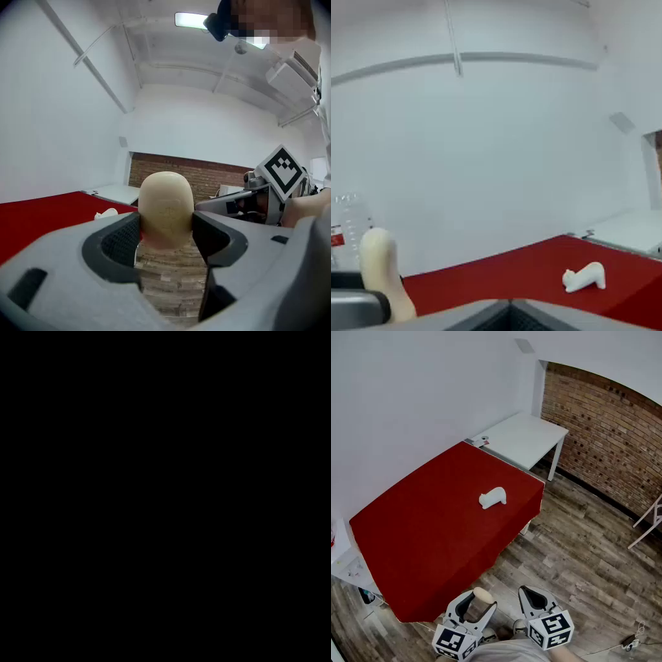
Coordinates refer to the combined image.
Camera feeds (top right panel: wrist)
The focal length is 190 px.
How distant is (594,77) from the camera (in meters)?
1.65

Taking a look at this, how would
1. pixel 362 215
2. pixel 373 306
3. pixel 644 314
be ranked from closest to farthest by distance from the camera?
pixel 373 306 < pixel 644 314 < pixel 362 215

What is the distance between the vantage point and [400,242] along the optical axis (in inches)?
39.99

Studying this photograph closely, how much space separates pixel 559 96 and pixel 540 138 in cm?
43.1

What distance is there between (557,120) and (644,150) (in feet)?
2.92

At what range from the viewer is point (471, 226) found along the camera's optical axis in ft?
3.74

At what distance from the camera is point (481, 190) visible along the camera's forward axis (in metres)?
1.20

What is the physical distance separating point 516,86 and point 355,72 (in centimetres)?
115.6

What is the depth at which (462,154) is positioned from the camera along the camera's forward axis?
1213mm

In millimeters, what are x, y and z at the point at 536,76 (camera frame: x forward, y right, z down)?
(1474, 317, -725)

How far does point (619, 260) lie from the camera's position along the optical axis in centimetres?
68.5

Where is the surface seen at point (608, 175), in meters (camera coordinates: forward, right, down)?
(1.482, 0.976, 0.054)

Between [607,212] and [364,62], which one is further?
[607,212]

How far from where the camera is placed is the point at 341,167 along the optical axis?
101.2 cm

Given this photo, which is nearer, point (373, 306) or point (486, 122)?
point (373, 306)

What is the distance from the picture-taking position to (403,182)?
1.10m

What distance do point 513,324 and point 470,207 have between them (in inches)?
43.67

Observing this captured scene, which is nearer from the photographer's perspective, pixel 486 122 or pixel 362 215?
pixel 362 215

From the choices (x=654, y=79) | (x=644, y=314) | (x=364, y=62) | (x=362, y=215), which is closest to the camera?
(x=644, y=314)

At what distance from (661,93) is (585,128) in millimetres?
742

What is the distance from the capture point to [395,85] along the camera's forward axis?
119.6 centimetres

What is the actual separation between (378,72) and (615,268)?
5.962 ft

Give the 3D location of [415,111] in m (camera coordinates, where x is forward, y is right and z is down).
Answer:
(1.195, -0.528, -0.367)
